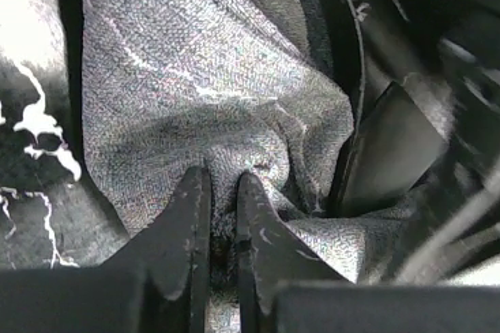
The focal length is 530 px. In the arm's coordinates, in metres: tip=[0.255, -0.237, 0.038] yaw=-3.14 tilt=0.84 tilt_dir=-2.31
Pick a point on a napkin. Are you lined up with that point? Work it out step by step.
Napkin: pixel (194, 42)
Going straight down, the gripper lands at: (229, 184)
Offset right in the picture: about -0.009 m
Offset up in the picture: about 0.040 m
Picture right, in the arm's axes = (cos(yaw), sin(yaw)) = (cos(-3.14), sin(-3.14)) = (-1.000, -0.002)
Picture up, in the arm's axes = (-sin(yaw), cos(yaw)) = (0.002, -1.000)
Move = offset right * picture right + offset up * picture up = -0.009 * (-1.000, -0.002) + 0.040 * (0.002, -1.000) = (0.009, -0.040) m
Goal = tip + move = (0.255, -0.237) + (0.009, -0.040) = (0.264, -0.277) m
Length of the move = sqrt(0.009^2 + (-0.040)^2) = 0.041 m
Lined up (within 0.02 m)? 0.041 >= 0.02, so no
